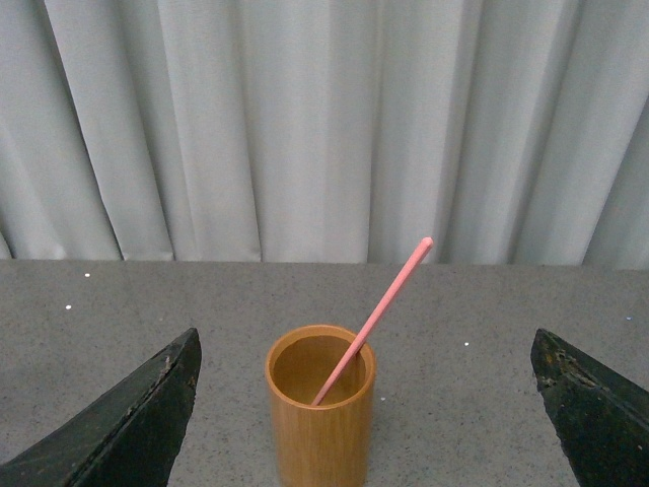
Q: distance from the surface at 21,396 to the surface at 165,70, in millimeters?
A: The actual distance between the surface at 21,396 and the surface at 165,70 is close to 410 millimeters.
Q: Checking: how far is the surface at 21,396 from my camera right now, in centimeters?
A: From where the picture was taken, the surface at 21,396 is about 43 centimeters away.
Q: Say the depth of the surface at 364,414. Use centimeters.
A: The depth of the surface at 364,414 is 28 centimeters.
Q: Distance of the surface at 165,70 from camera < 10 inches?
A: No.
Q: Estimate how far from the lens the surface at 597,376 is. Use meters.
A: Looking through the camera, the surface at 597,376 is about 0.08 meters away.
